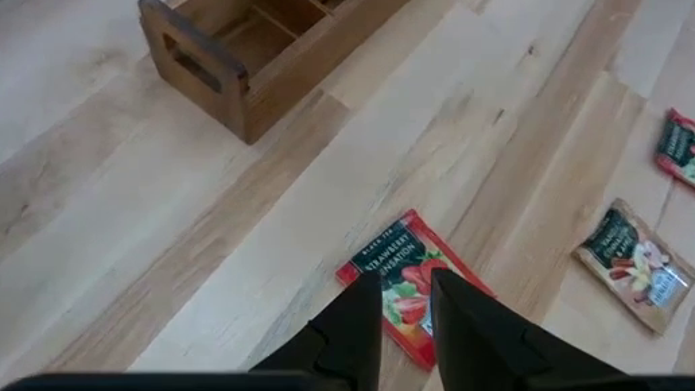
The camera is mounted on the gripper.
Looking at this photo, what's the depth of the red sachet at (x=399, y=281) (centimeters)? 25.4
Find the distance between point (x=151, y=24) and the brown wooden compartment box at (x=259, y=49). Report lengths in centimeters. 7.6
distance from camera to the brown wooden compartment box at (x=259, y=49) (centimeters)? 30.3
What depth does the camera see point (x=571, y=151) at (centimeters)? 31.7
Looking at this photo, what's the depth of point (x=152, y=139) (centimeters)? 27.2
